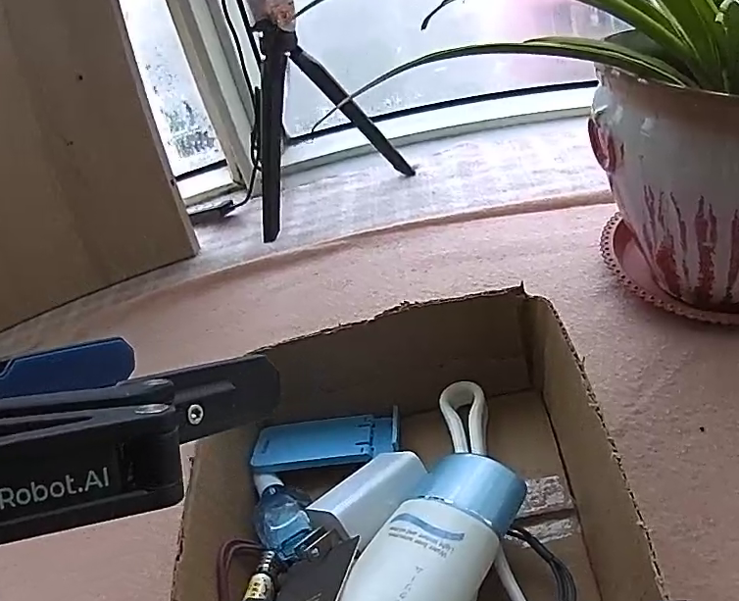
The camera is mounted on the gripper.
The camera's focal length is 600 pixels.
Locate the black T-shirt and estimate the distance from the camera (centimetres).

I'd need a view that shows the black T-shirt, and this one doesn't.

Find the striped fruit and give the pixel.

No striped fruit in view, so I can't say.

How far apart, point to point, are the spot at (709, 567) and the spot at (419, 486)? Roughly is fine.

13 cm.

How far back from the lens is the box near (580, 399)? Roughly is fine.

23 cm.

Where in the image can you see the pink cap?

This image doesn't seem to have a pink cap in it.

